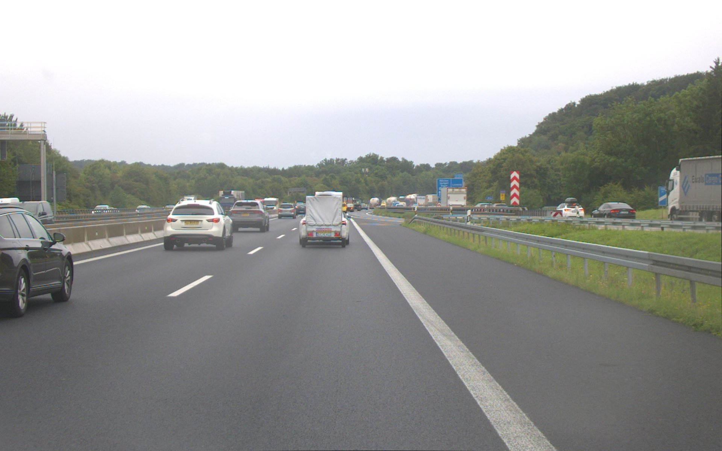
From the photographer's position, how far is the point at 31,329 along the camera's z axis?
15196 mm

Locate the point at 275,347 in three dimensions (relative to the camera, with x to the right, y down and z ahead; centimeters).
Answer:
(-88, 133, 1365)

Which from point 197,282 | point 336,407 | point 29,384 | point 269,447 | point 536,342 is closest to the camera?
point 269,447

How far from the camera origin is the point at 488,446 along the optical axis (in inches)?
318

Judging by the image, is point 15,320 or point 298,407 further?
point 15,320

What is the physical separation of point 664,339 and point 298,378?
5187mm

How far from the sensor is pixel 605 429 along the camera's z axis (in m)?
8.82

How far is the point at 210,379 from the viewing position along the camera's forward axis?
11002 millimetres

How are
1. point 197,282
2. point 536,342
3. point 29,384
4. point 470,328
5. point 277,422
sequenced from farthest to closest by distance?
point 197,282, point 470,328, point 536,342, point 29,384, point 277,422

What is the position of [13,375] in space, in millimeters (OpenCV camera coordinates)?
(-3018, 1341, 11275)

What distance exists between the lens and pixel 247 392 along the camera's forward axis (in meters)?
10.4

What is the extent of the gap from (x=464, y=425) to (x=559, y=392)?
183 cm

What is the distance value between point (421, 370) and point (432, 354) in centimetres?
117

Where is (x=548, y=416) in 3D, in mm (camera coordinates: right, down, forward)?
(1349, 1389, 9178)

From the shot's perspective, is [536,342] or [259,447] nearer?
[259,447]

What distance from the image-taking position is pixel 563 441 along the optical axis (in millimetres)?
8347

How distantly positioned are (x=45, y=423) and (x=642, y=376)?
17.5 ft

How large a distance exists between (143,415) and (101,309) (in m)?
9.25

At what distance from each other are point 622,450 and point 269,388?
143 inches

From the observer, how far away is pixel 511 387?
10746 millimetres

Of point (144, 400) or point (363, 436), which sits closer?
point (363, 436)

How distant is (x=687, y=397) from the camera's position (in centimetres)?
1020

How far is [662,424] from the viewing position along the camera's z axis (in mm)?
9046
